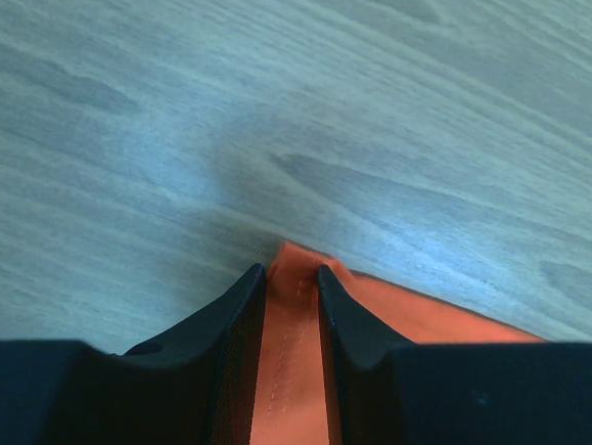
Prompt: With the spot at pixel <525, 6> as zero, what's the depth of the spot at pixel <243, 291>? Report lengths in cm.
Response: -3.6 cm

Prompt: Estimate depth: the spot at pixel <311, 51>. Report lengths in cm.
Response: 14.5 cm

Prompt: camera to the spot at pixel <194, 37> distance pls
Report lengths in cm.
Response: 14.1 cm

